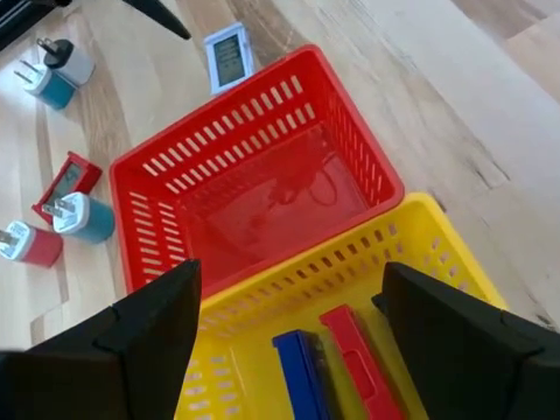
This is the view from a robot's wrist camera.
Prompt: Could you estimate how far the surface at (456,330) is from the camera?
Response: 0.076 m.

Prompt: The surface at (32,280) — depth?
Response: 0.315 m.

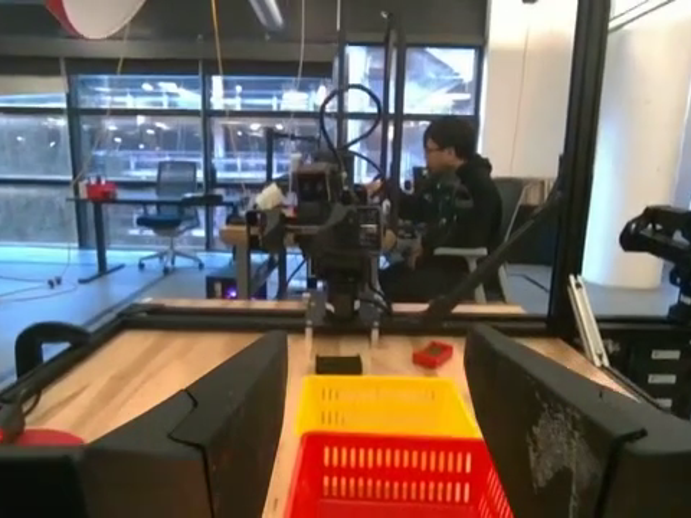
Prompt: Could you estimate how far the surface at (61,111) is from the camera?
Response: 4.331 m.

Prompt: The surface at (641,235) — depth?
Response: 0.891 m.

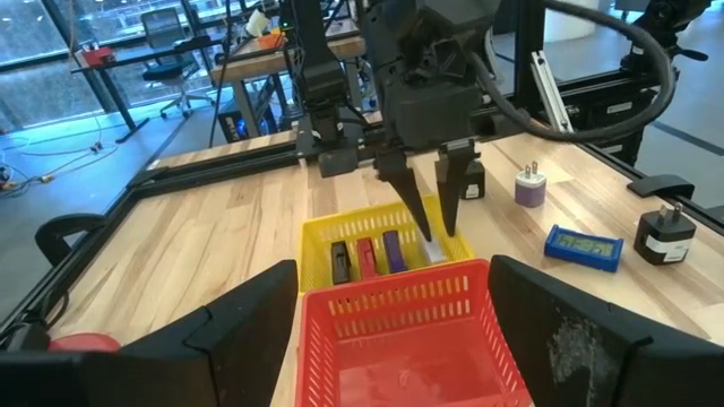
Prompt: Could you estimate how far the surface at (311,339) is from the camera?
Response: 0.272 m.

Prompt: The surface at (318,387) — depth?
Response: 0.254 m.

